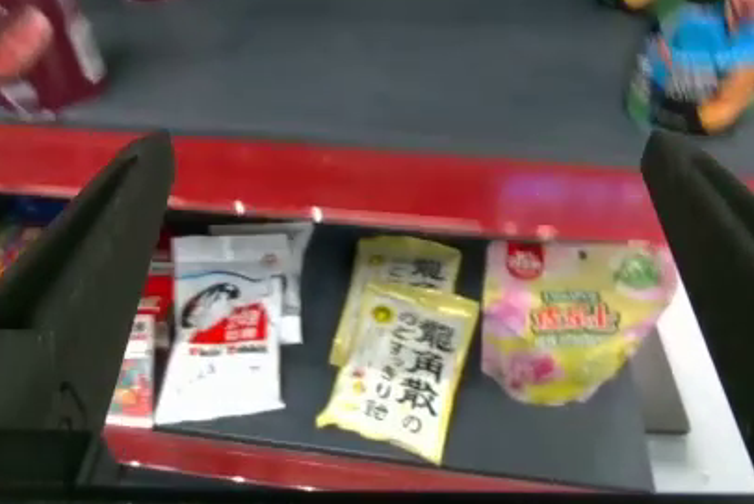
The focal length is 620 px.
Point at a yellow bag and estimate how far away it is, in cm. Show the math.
Location: (390, 402)
Endpoints: (352, 349), (457, 383)
Span in pixels = √((457 - 352)² + (383 - 349)²) = 110 px
Physical span ≈ 12.0 cm
Distance = focal length × physical span / span in pixels = 620 × 12.0 / 110 = 67.6 cm
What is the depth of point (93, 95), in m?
0.38
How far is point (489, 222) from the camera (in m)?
0.33
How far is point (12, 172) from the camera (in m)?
0.37
